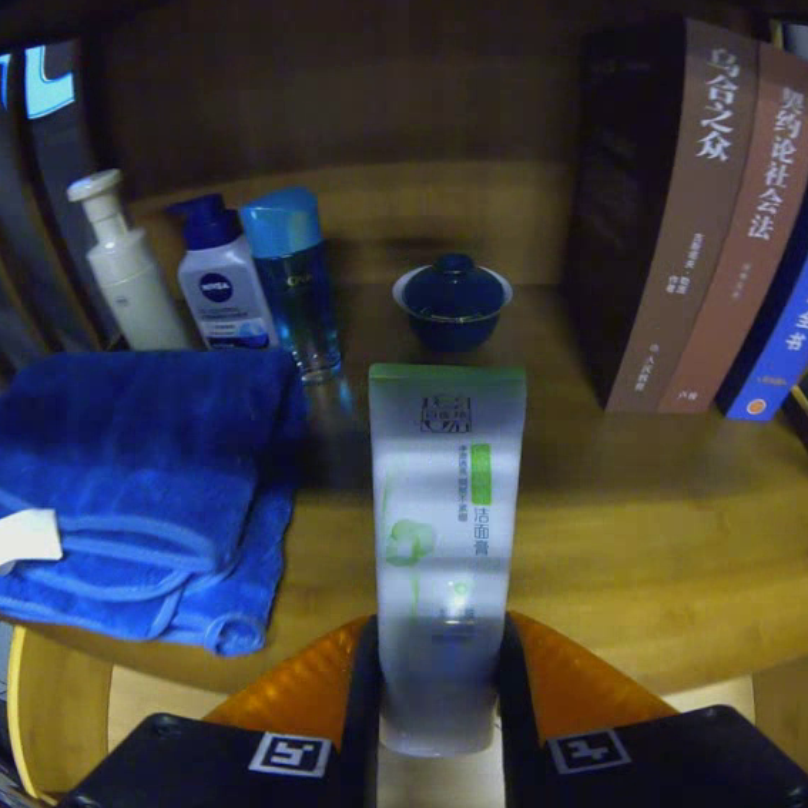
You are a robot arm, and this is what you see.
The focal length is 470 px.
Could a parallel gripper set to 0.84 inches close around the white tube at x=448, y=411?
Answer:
Nope.
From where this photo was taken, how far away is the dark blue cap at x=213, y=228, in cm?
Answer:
Roughly 22.9 centimeters.
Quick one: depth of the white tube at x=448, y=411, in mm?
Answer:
Roughly 108 millimeters.
